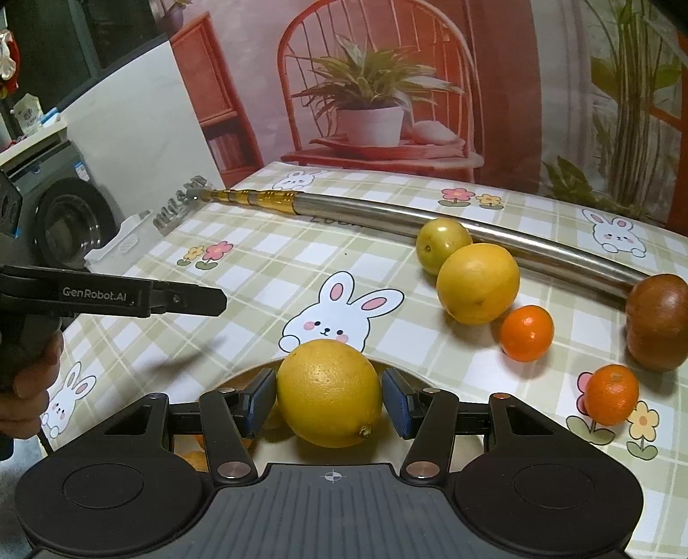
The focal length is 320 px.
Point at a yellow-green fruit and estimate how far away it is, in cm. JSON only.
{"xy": [440, 237], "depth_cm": 23.0}
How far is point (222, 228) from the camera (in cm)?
42.4
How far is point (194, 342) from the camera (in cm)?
27.2
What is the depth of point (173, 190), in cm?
123.8
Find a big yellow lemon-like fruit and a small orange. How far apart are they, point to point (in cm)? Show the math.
Big yellow lemon-like fruit: at (328, 387), depth ≈ 12.3 cm
Small orange: at (526, 334), depth ≈ 16.6 cm
Offset in the image plane ≈ 12.0 cm
Depth offset = 16.6 - 12.3 = 4.3 cm
Total distance = √(offset in the image plane² + depth offset²) = √(12.0² + 4.3²) = 12.7 cm
